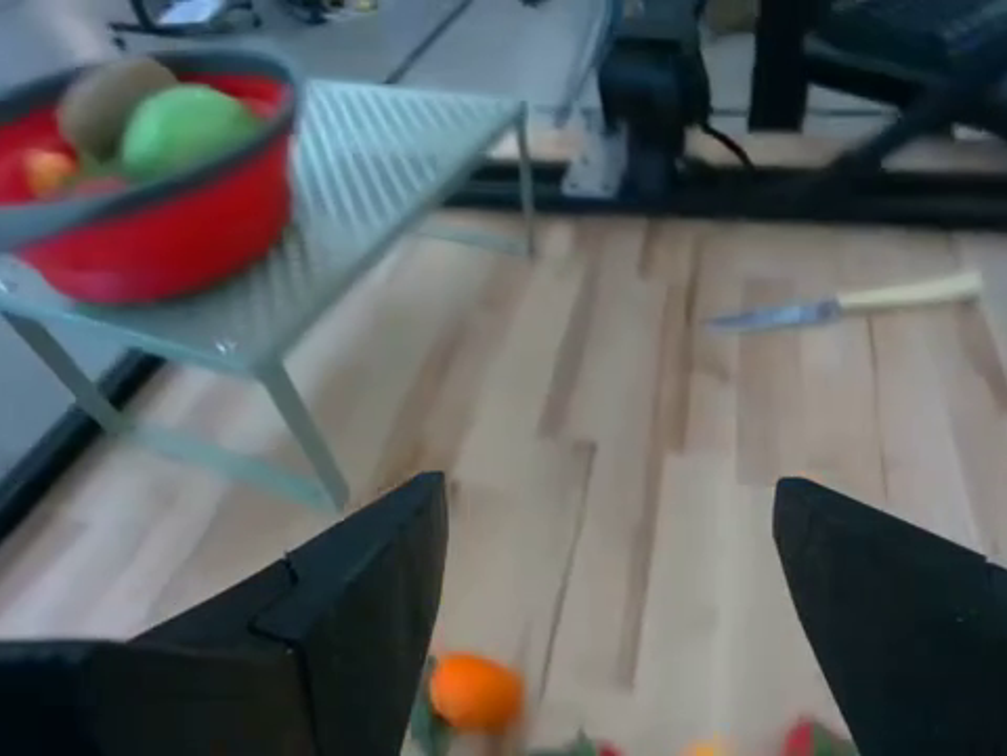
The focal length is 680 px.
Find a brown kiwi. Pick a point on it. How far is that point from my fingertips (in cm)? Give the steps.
Where the fingertips would meet: pixel (614, 503), depth ≈ 11.0 cm
Brown kiwi: pixel (105, 95), depth ≈ 37.9 cm
Forward = object depth - fingertip depth = 37.9 - 11.0 = 26.9 cm
Right of the fingertips ≈ -26.1 cm
Down from the fingertips ≈ -18.2 cm
Straight-line distance = sqrt(forward^2 + right^2 + down^2) = sqrt(26.9^2 + (-26.1)^2 + (-18.2)^2) = 41.7 cm
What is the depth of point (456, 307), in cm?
56.0
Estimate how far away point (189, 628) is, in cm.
6.1
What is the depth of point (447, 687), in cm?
30.3
